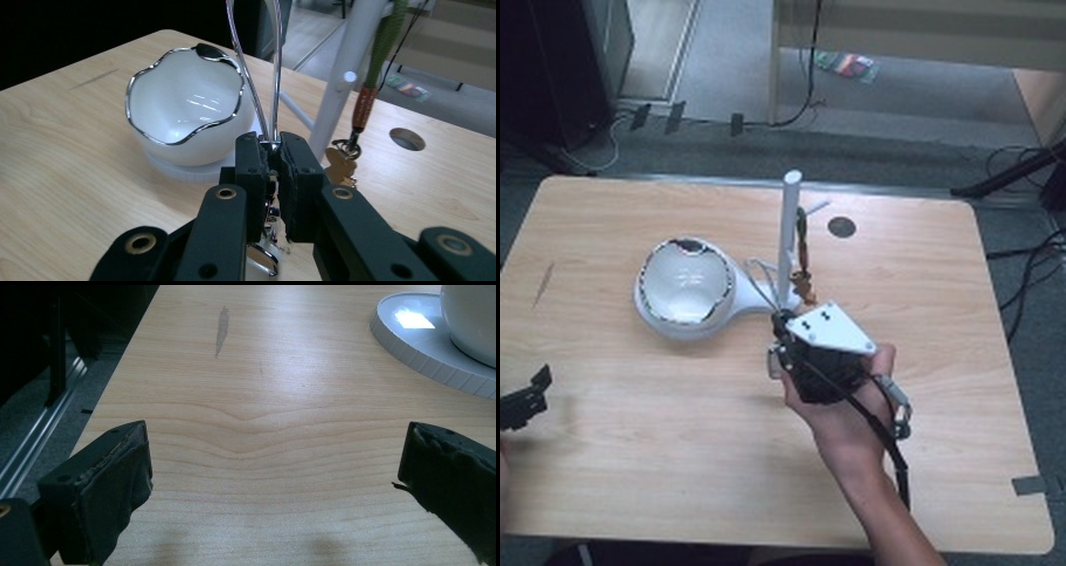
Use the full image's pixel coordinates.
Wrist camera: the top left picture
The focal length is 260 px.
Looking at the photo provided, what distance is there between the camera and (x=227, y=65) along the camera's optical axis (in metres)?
0.256

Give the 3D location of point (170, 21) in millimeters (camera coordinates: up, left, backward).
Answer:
(612, 399, -1306)

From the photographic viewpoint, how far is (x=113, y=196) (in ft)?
0.864

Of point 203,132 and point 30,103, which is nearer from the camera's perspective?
point 203,132

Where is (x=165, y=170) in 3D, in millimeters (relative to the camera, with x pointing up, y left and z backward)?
(-34, 92, -284)

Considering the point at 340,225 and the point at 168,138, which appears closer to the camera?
the point at 340,225

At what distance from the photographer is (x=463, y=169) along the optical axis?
0.333m

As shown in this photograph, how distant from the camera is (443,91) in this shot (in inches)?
69.93

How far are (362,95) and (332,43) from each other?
90.24 inches

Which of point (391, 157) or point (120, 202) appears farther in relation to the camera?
point (391, 157)

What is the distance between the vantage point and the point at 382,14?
16.3cm

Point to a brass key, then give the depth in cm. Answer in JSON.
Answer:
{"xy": [340, 167], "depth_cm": 23.4}

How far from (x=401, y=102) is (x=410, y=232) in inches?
64.51

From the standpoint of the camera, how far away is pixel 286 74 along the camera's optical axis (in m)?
0.482

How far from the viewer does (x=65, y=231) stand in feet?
0.764

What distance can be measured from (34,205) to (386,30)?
13.51 inches

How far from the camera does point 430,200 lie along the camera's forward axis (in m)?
0.291

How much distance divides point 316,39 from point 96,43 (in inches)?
70.94
